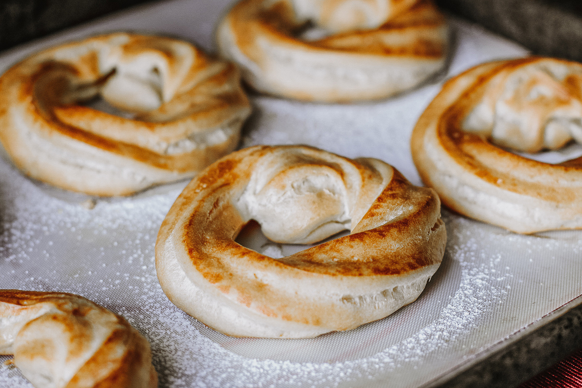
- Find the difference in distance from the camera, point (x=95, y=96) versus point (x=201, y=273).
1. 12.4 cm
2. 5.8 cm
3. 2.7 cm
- 1. 12.4 cm
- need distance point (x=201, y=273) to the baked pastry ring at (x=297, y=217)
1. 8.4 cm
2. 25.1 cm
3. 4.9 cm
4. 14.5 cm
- 3. 4.9 cm
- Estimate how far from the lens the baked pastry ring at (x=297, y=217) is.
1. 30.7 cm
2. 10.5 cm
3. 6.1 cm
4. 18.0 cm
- 1. 30.7 cm
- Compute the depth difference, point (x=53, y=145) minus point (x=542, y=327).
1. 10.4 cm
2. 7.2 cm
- 2. 7.2 cm
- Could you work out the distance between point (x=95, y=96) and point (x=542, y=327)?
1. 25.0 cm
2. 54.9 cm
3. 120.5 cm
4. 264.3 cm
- 1. 25.0 cm
